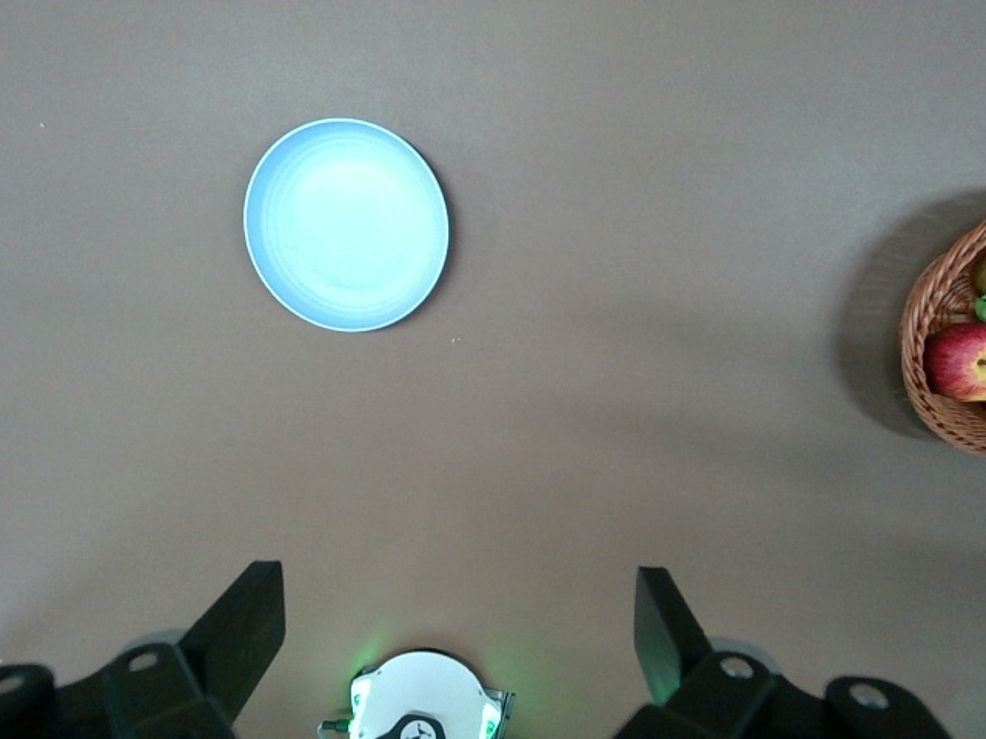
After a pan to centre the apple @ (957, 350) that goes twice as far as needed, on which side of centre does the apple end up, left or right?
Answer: left
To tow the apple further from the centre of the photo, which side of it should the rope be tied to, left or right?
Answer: right
